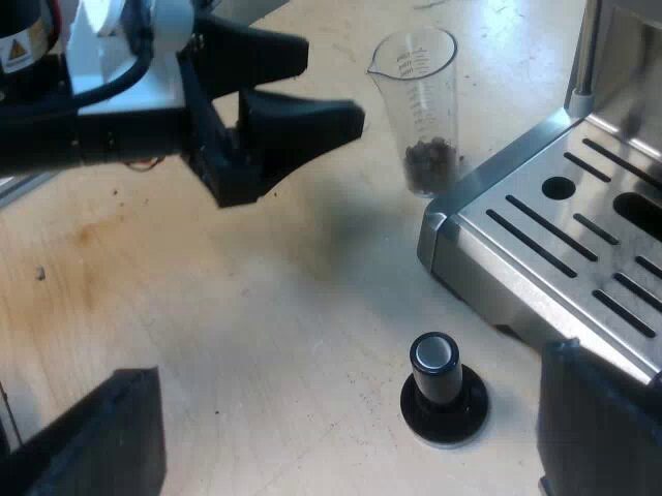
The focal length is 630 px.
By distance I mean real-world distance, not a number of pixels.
Pixel (499, 159) and pixel (155, 35) are 22.3 centimetres apart.
Measured from the camera, pixel (22, 197) is 57.1 centimetres away.
Pixel (499, 159) has a depth from the camera of 40.6 centimetres.
The distance from the camera to pixel (261, 92) is 31.8 centimetres.
Pixel (124, 333) sits 45.7 centimetres from the camera.
Pixel (205, 101) sits 31.1 centimetres from the camera.
The distance from the camera to pixel (155, 35) is 28.5 centimetres.
Along the camera's viewing axis, pixel (87, 390) is 43.5 centimetres out.
